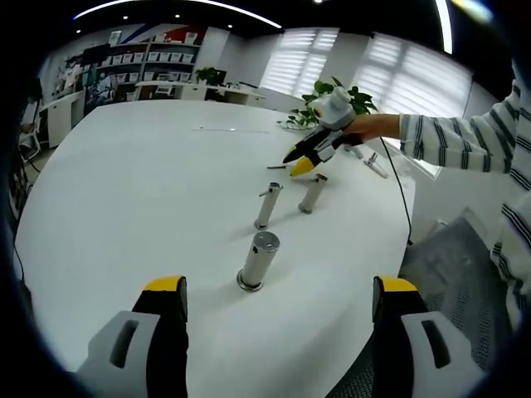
Question: Identify the one closer to the camera: the metal pin near [266, 244] or the potted plant near [303, 119].
[A] the potted plant
[B] the metal pin
Answer: [B]

Question: Please determine how far apart the metal pin near [266, 244] and the potted plant near [303, 119] are.
[A] 28.2 centimetres
[B] 75.2 centimetres
[C] 46.0 centimetres
[D] 122.8 centimetres
Answer: [B]

Question: Judging by the image, how wide do you think the metal pin near [266, 244] is?
Answer: 1.7 centimetres

